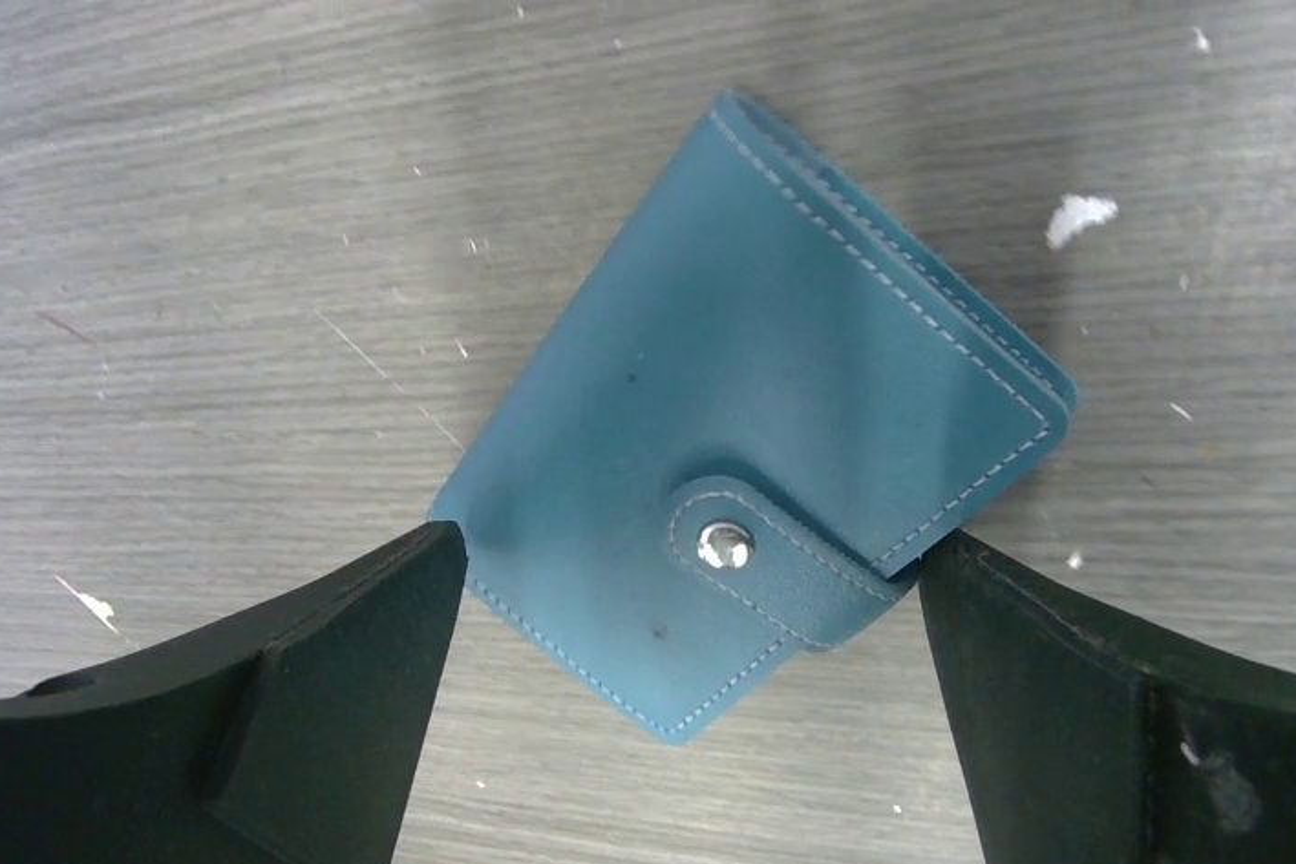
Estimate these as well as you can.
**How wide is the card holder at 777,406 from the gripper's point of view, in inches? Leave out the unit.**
2.9

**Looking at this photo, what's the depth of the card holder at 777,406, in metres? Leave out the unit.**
0.123

